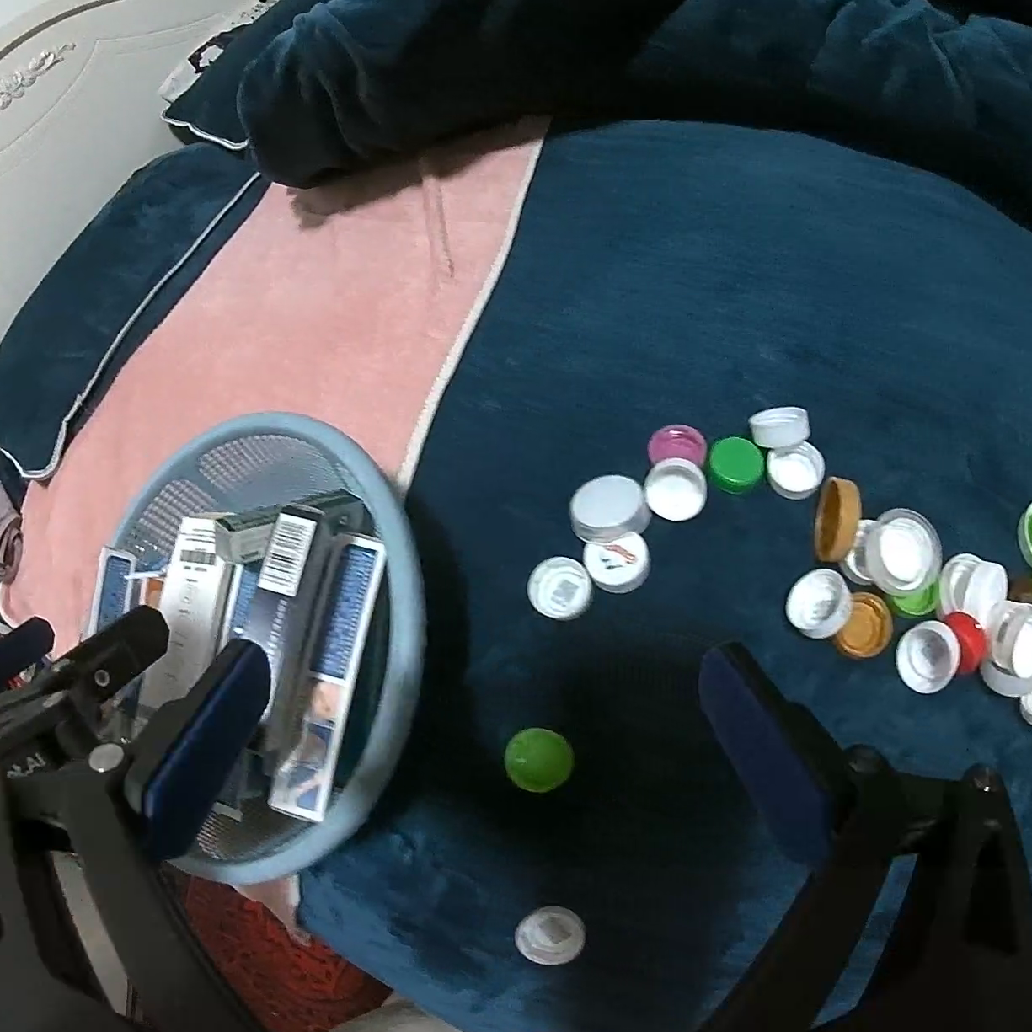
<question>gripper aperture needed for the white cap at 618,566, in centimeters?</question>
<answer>Approximately 3.0 cm.</answer>
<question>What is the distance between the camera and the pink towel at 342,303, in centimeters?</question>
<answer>Approximately 39.5 cm.</answer>
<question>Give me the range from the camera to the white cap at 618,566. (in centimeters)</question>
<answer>Depth: 23.7 cm.</answer>
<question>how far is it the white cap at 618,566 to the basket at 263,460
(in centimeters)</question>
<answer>19.9 cm or so.</answer>
